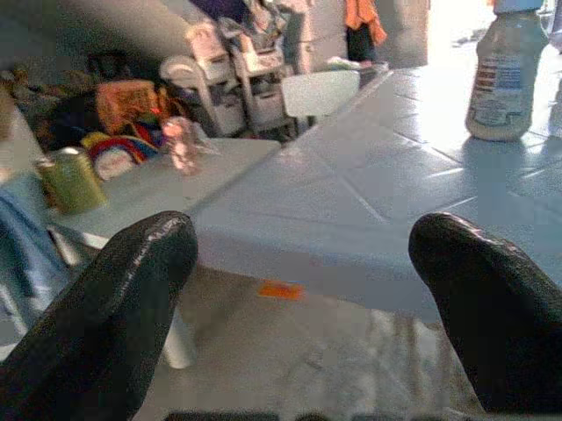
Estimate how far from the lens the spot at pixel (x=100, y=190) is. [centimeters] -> Approximately 108.6 cm.
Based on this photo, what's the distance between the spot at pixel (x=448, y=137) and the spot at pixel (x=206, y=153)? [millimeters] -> Straight line: 1013 mm.
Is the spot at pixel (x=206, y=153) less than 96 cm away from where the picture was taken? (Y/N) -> N
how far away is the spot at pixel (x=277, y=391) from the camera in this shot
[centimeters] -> It's about 92.4 cm away.
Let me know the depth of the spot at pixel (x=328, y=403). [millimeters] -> Maybe 881 mm.
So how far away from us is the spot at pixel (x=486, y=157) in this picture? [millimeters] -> Depth: 345 mm.
